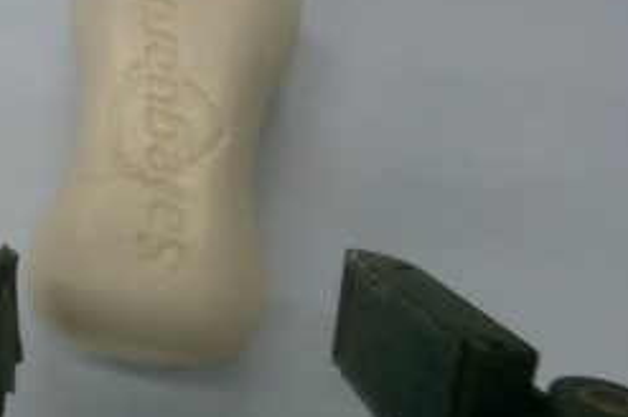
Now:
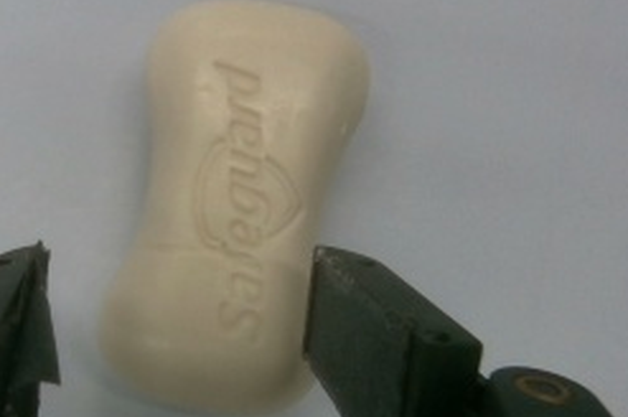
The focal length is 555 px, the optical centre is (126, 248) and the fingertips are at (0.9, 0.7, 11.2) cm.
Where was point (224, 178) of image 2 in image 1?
[141, 104]
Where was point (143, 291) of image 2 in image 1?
[61, 227]
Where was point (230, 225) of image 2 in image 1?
[147, 151]
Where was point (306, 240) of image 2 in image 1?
[231, 167]
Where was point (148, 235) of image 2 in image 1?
[69, 170]
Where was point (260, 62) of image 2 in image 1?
out of view
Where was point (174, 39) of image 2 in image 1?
out of view
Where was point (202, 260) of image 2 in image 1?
[118, 190]
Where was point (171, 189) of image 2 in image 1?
[88, 120]
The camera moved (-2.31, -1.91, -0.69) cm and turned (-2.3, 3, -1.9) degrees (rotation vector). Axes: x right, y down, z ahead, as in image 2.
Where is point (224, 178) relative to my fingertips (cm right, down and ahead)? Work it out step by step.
Same point in image 1: (141, 104)
Lens distortion: small
Corrected for the turn = (141, 104) rotated by (2.3, -3, 1.9) degrees = (117, 80)
Shift in x = 117 - 224 = -107 px
Pixels from centre = 117 - 126 = -9 px
Depth = (focal length · move right - pixels from centre · move ahead) / shift = (555 · (-2.31) - (-9) · (-0.69)) / (-107) = (-1282.05 - 6.21) / (-107) = -1288.26 / (-107) = 12.0 cm
Right of the camera = (x - centre x) · depth / focal length = (224 - 126) · 12.0 / 555 = 2.1 cm
Down from the camera = (y - centre y) · depth / focal length = (178 - 248) · 12.0 / 555 = -1.5 cm
Offset = (right, down, depth) - fingertips = (2.1, -1.5, 12.0) - (0.9, 0.7, 11.2) = (1.2, -2.2, 0.8) cm
Would closing now pinch that exact spot? no
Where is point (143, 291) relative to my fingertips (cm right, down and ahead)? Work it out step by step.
Same point in image 1: (61, 227)
Lens distortion: small
Corrected for the turn = (61, 227) rotated by (2.3, -3, 1.9) degrees = (32, 202)
Shift in x = 32 - 143 = -111 px
Pixels from centre = 32 - 126 = -94 px
Depth = (focal length · move right - pixels from centre · move ahead) / shift = (555 · (-2.31) - (-94) · (-0.69)) / (-111) = (-1282.05 - 64.86) / (-111) = -1346.91 / (-111) = 12.1 cm
Right of the camera = (x - centre x) · depth / focal length = (143 - 126) · 12.1 / 555 = 0.4 cm
Down from the camera = (y - centre y) · depth / focal length = (291 - 248) · 12.1 / 555 = 0.9 cm
Offset = (right, down, depth) - fingertips = (0.4, 0.9, 12.1) - (0.9, 0.7, 11.2) = (-0.5, 0.2, 0.9) cm
Would closing now pinch that exact spot? maybe
